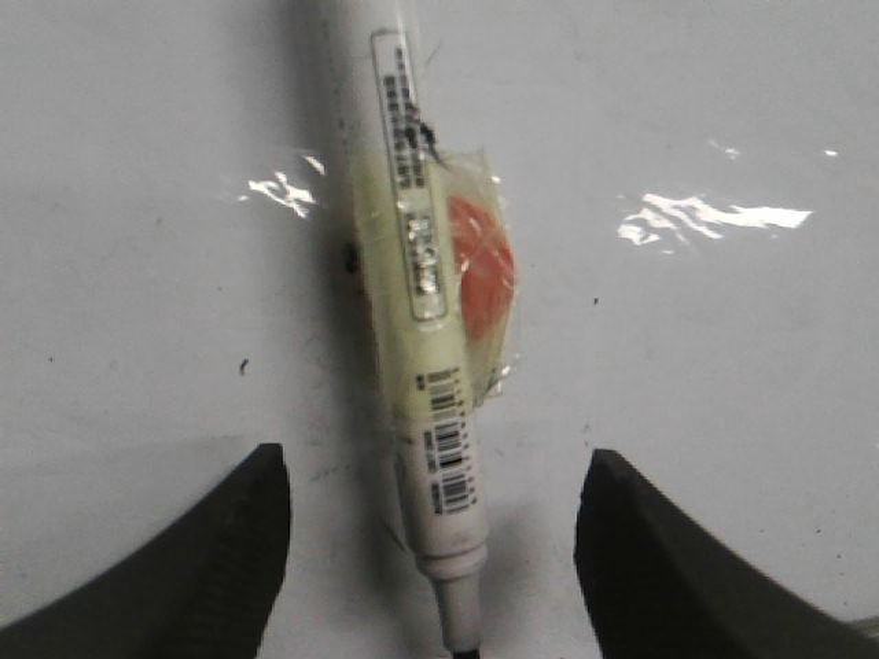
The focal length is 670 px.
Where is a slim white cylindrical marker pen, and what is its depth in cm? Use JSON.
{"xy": [398, 195], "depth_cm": 10.9}
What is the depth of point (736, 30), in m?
0.15
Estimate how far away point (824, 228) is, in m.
0.16
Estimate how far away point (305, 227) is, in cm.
12.7
